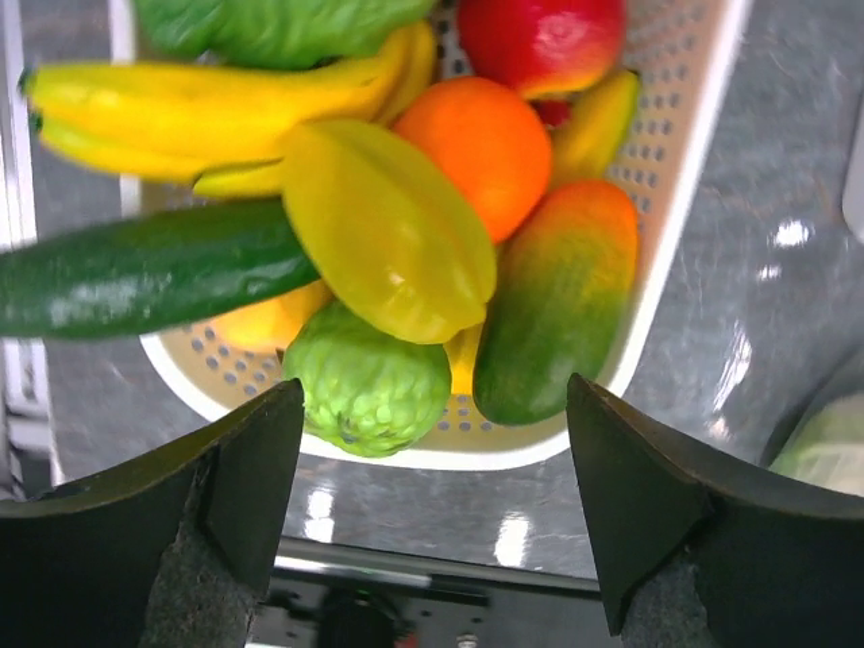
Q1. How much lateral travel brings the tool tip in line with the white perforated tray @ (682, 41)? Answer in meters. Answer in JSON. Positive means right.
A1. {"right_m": 0.107}

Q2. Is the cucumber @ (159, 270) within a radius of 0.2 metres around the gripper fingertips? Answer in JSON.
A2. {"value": true}

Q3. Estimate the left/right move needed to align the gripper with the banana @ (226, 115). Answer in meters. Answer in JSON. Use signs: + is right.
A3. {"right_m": -0.071}

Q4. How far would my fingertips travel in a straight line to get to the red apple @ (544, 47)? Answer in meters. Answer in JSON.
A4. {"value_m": 0.161}

